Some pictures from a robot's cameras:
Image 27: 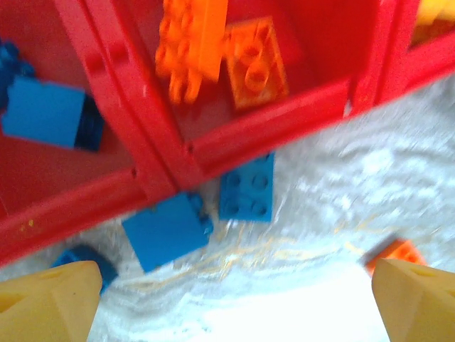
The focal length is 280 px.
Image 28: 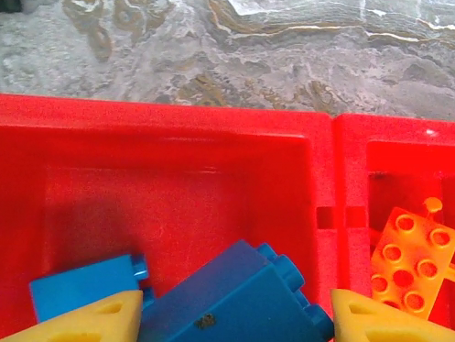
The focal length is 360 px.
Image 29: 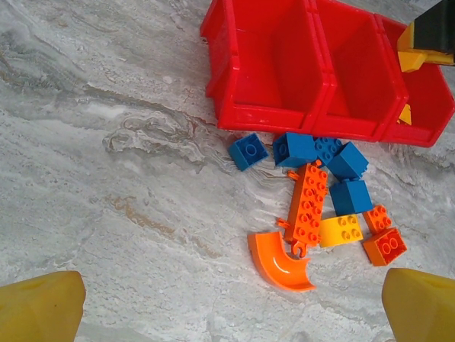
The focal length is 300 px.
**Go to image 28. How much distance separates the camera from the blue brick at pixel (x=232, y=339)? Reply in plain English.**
7.0 cm.

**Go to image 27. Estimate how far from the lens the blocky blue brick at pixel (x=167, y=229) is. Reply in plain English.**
It's roughly 15.1 cm from the lens.

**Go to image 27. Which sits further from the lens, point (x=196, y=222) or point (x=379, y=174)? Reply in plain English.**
Point (x=379, y=174) is more distant.

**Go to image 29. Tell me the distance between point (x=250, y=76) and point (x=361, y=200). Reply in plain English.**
About 21.0 cm.

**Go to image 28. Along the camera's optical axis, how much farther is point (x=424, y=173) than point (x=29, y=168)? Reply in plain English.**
Roughly 5.7 cm.

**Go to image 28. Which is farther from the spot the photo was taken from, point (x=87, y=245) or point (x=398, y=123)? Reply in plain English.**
Point (x=87, y=245) sits farther back.

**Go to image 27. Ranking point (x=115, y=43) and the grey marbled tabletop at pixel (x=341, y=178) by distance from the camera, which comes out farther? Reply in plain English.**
It would be the grey marbled tabletop at pixel (x=341, y=178).

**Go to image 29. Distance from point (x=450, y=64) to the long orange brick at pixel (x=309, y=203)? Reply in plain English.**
Roughly 28.3 cm.

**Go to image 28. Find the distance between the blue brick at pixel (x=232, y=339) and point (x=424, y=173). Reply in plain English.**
The distance is about 17.6 cm.

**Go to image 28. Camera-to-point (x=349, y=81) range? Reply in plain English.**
It's 21.3 cm away.

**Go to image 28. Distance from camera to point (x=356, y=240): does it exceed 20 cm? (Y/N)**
N.

